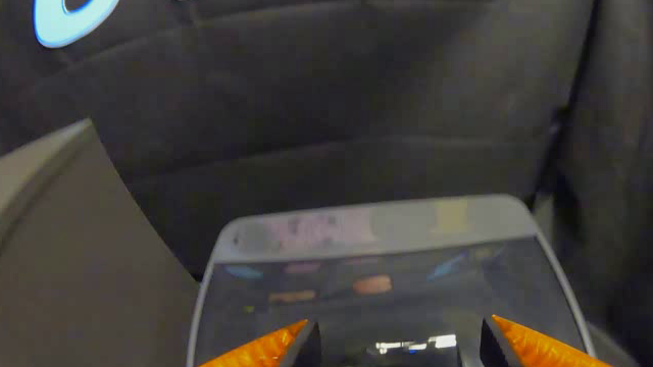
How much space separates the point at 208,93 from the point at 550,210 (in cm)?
93.0

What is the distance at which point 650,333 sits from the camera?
1.408 feet

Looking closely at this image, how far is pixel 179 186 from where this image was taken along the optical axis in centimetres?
79.6

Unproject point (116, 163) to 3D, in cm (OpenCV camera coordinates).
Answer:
(-55.7, -6.4, 74.9)

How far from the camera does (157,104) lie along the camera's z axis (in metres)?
0.67

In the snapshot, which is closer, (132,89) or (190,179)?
(132,89)

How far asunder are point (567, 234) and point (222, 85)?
3.124ft

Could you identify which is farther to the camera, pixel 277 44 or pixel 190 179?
pixel 190 179

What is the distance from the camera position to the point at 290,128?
71.3cm

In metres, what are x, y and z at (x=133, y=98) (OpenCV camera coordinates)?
(-0.456, -0.221, 0.653)

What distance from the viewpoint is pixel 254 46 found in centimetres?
60.6

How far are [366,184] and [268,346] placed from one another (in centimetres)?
69.1

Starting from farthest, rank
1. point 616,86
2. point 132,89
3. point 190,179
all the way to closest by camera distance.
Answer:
point 190,179 > point 132,89 > point 616,86

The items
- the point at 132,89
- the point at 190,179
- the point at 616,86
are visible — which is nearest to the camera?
the point at 616,86

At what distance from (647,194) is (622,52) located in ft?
1.18

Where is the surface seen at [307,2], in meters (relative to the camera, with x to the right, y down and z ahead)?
(-0.057, -0.393, 0.553)

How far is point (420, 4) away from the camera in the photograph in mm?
546

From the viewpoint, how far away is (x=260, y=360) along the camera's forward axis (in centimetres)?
11.4

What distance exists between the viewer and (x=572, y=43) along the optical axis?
0.55m

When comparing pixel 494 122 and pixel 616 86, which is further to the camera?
pixel 494 122

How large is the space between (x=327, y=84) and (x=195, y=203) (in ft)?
1.57

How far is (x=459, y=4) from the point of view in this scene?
0.54 metres

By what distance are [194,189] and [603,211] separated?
1009 mm
